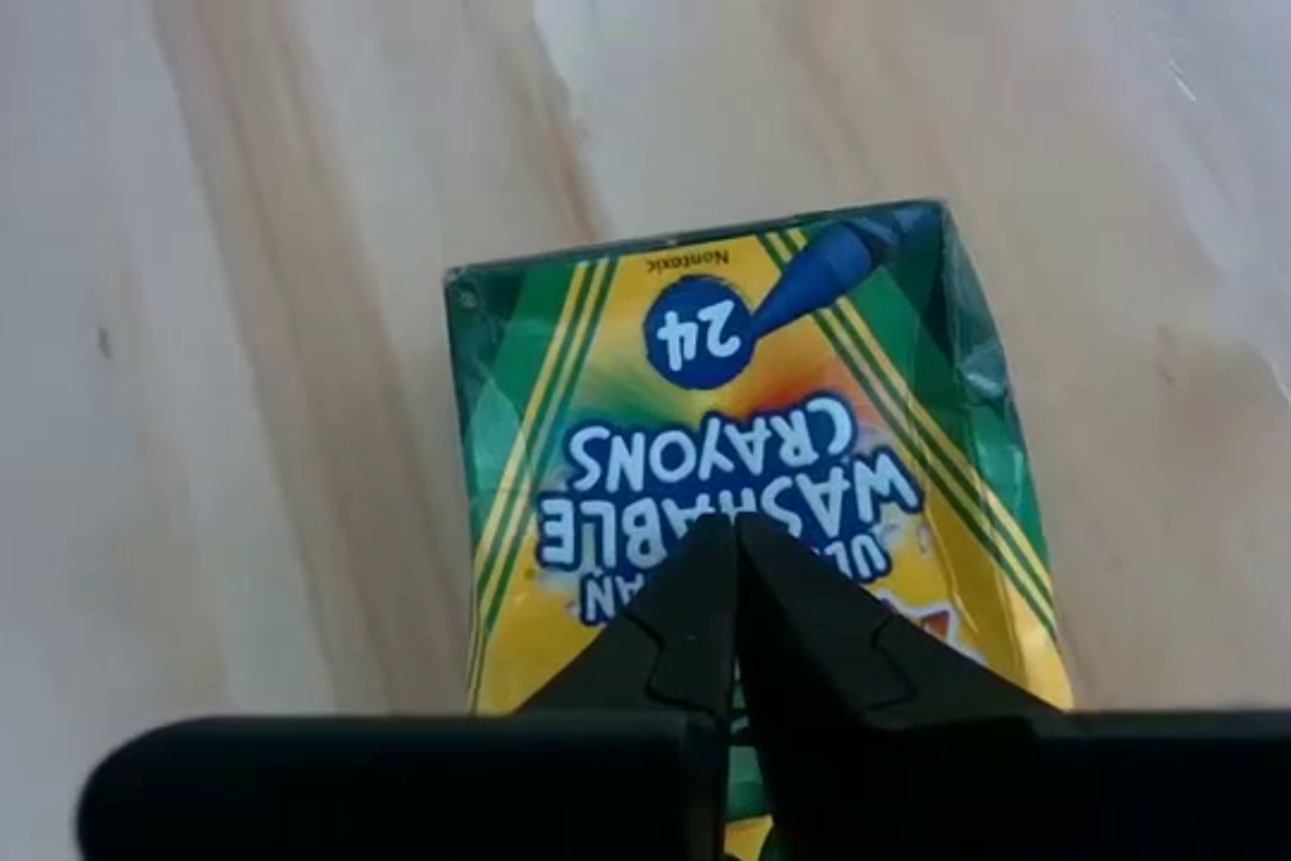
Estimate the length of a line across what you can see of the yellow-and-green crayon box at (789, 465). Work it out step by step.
Real size ~ 6.8 cm
Edge pixels: (466, 485), (1025, 452)
Size in the image = sqrt((1025 - 466)**2 + (485 - 452)**2) = 560 px
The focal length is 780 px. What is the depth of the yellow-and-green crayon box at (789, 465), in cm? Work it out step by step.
Depth = focal length * real size / size in the image = 780 * 6.8 / 560 = 9.5 cm
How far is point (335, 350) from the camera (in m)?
0.123
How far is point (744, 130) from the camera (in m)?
0.123
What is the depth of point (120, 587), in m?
0.119
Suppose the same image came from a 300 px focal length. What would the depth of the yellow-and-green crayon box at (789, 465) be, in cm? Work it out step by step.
Depth = focal length * real size / size in the image = 300 * 6.8 / 560 = 3.6 cm
